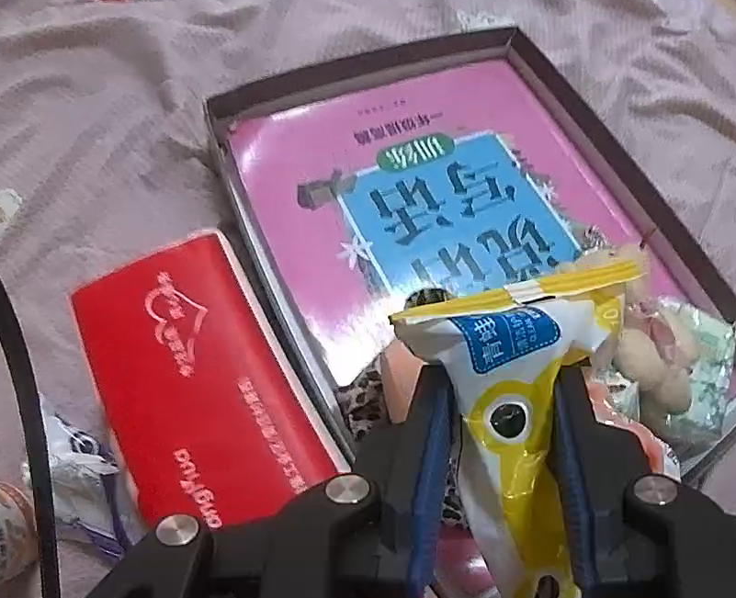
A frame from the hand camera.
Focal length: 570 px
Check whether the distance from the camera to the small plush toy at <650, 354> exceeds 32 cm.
nope

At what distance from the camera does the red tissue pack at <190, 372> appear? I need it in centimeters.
Roughly 18.9 cm.

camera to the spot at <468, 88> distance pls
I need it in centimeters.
I'd estimate 35.7 cm.

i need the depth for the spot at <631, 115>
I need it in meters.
About 0.357 m from the camera.

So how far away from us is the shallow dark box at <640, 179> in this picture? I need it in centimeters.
30.7 cm, roughly.

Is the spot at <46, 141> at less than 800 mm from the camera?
yep

